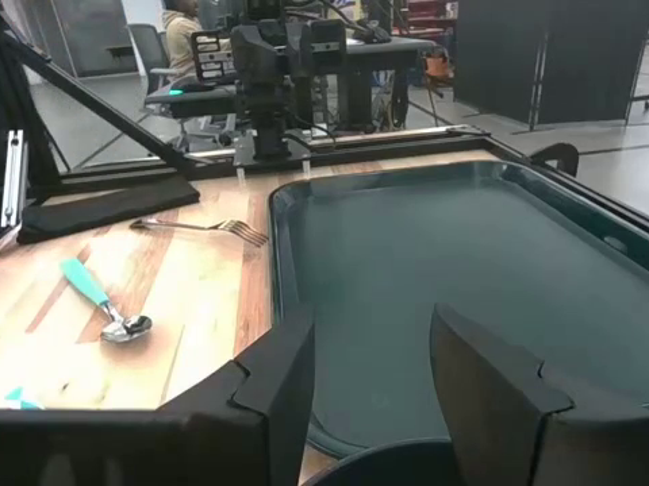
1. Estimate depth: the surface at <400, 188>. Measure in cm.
61.2 centimeters, roughly.
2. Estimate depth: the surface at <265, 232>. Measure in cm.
52.8 centimeters, roughly.
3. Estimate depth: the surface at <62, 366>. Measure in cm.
33.8 centimeters, roughly.
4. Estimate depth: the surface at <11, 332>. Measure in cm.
38.3 centimeters, roughly.
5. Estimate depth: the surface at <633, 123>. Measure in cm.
380.7 centimeters, roughly.
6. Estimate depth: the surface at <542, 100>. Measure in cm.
376.3 centimeters, roughly.
